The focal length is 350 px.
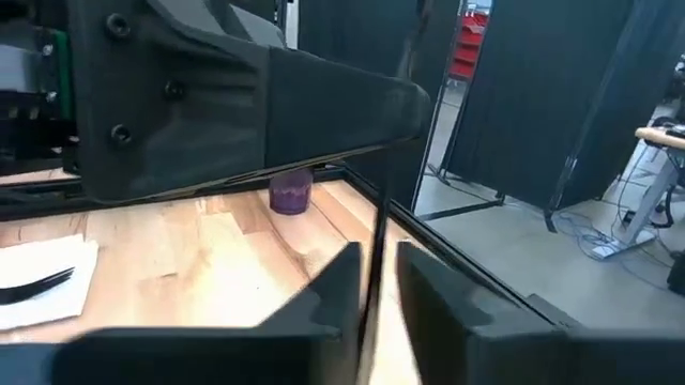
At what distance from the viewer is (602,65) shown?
2.166m

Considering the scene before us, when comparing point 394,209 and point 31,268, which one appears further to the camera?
point 394,209

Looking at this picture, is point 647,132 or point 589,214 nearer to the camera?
point 647,132

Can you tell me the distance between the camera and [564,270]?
193.8cm

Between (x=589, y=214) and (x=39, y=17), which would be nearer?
(x=39, y=17)

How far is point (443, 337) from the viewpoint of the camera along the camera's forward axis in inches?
2.60

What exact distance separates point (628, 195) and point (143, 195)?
380.6cm

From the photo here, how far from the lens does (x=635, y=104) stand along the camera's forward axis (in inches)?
102.21

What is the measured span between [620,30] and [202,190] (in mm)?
2605

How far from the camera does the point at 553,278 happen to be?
1849 mm

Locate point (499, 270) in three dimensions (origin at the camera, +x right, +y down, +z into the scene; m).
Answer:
(0.831, 0.403, 1.859)

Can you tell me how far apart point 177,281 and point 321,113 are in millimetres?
356

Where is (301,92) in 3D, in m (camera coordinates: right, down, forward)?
(-0.011, -0.026, 0.087)

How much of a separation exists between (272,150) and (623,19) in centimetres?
277.5

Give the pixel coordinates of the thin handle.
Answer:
(377, 241)

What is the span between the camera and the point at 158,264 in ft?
1.298

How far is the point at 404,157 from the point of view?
1890 mm

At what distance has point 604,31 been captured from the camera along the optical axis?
6.933 ft
